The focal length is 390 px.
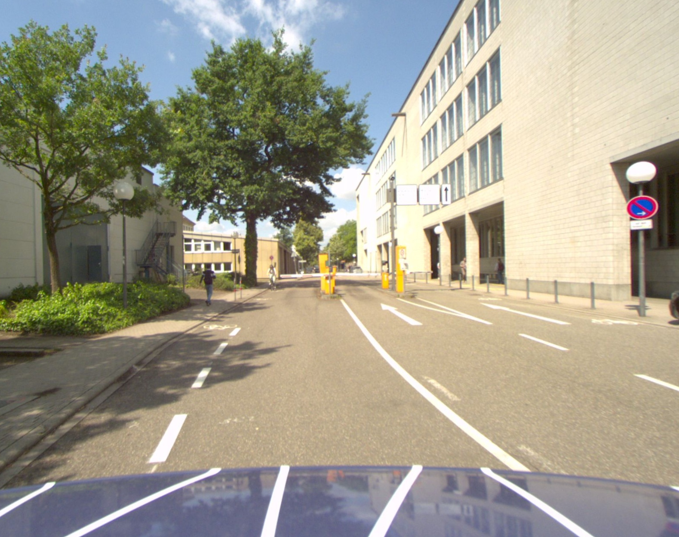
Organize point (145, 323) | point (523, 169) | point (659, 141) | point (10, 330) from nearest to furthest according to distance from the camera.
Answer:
point (10, 330)
point (145, 323)
point (659, 141)
point (523, 169)

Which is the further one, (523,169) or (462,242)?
(462,242)

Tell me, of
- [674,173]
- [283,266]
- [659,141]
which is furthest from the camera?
[283,266]

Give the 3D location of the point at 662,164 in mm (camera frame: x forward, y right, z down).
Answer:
(15144, 10815, -3531)

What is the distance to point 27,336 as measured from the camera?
25.3 feet

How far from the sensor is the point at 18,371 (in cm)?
571

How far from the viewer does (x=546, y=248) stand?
18.9 meters

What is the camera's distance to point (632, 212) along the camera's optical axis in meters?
11.3

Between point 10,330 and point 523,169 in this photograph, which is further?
point 523,169

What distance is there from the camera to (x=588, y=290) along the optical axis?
1624cm

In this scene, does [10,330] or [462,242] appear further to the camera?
[462,242]

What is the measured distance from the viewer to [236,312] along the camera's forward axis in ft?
46.5

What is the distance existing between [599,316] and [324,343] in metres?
8.67

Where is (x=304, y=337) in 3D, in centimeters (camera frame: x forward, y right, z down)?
(919, -91, 162)

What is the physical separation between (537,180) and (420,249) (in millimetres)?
20264

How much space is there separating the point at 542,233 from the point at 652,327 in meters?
9.13

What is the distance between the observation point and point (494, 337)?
908 centimetres

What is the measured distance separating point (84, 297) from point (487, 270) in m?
27.2

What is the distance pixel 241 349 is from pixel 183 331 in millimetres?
2804

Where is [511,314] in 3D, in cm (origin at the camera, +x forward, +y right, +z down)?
(1318, 524, 144)

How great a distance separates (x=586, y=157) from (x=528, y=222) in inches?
180

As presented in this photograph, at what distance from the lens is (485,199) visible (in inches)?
981

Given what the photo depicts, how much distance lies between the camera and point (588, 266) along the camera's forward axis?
1620 cm
